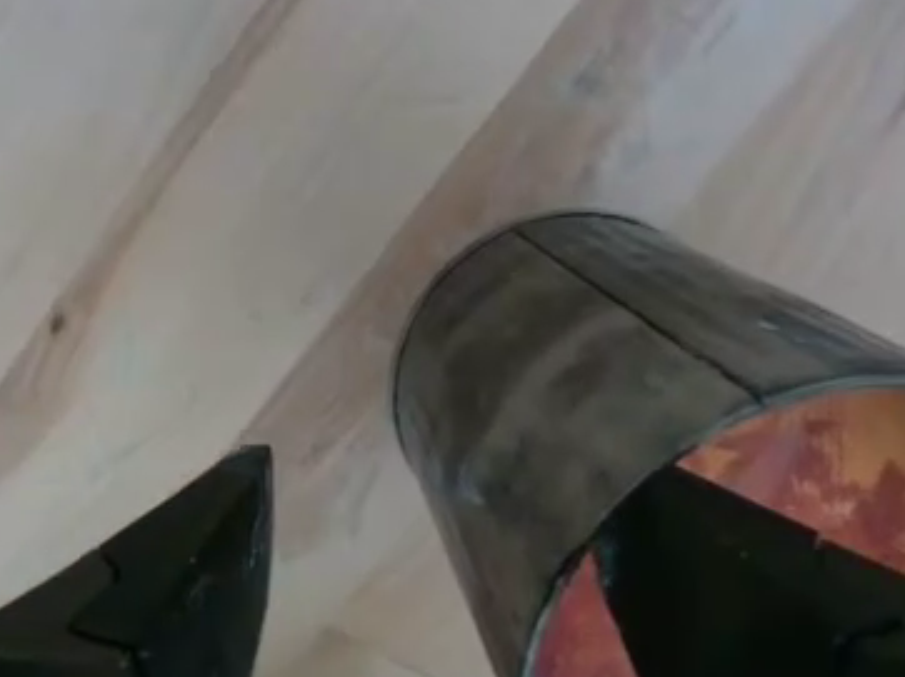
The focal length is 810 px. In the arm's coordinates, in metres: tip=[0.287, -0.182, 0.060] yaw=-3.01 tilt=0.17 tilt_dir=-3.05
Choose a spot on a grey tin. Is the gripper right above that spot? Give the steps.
Grey tin: pixel (591, 345)
Going straight down, the gripper lands at: (345, 315)
Gap right in the picture ≈ 0.026 m
Gap up in the picture ≈ 0.014 m (measured in the arm's xy plane; from this camera angle, the point appears below the landing spot)
Picture right, in the arm's axes = (cos(yaw), sin(yaw)) = (cos(-3.01), sin(-3.01)) = (-0.991, -0.131)
Picture up, in the arm's axes = (-sin(yaw), cos(yaw)) = (0.131, -0.991)
Move = gap right × picture right + gap up × picture up = 0.026 × (-0.991, -0.131) + 0.014 × (0.131, -0.991) = (-0.024, -0.017) m
Goal = tip + move = (0.287, -0.182) + (-0.024, -0.017) = (0.263, -0.199) m
Distance to move = √((-0.024)² + (-0.017)²) = 0.029 m
Lined up (within 0.02 m)? 0.029 ≥ 0.02, so no
